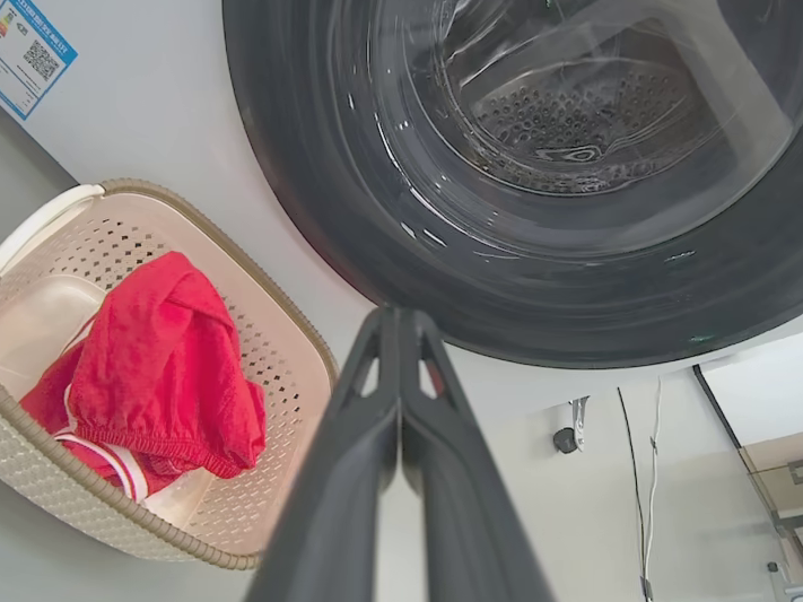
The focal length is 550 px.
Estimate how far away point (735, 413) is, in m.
3.33
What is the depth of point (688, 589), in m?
1.71
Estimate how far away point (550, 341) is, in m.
0.46
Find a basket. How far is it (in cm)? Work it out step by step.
Location: (114, 223)
Endpoints: (64, 521), (212, 225)
Size in the image = sqrt((212 - 64)**2 + (521 - 225)**2) = 331 px
True size ~ 24.0 cm
Depth = focal length * true size / size in the image = 550 * 24.0 / 331 = 39.9 cm
